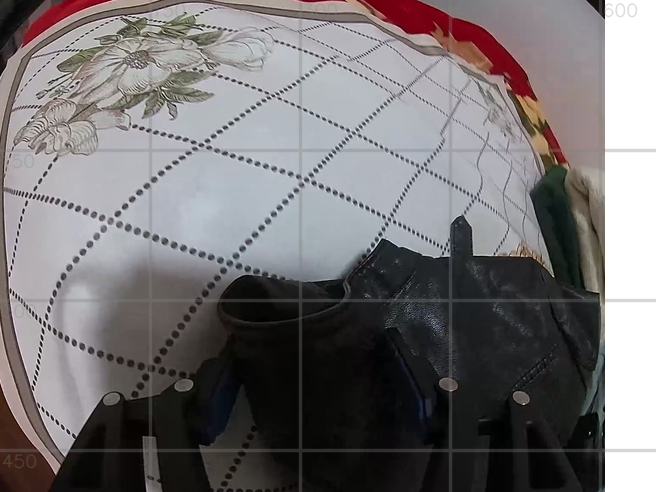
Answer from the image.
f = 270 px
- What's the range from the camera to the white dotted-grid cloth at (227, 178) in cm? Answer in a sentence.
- The white dotted-grid cloth at (227, 178) sits about 12.6 centimetres away.
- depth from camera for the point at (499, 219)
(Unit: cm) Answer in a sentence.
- The point at (499, 219) sits about 21.1 centimetres away.
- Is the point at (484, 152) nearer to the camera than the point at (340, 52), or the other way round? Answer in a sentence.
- The point at (340, 52) is closest.
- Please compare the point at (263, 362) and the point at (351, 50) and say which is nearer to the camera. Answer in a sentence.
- The nearer one is the point at (263, 362).
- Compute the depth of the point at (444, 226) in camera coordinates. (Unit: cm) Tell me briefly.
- Estimated at 17.4 centimetres.
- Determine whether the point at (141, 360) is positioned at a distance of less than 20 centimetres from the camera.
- Yes.
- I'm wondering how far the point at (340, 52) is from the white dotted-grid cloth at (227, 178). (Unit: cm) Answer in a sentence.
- The distance is about 17.1 centimetres.
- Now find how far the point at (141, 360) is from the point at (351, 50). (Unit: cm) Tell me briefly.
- Best guess: 28.1 centimetres.
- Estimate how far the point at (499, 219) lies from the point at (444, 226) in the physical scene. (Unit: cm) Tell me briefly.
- 10.0 centimetres or so.
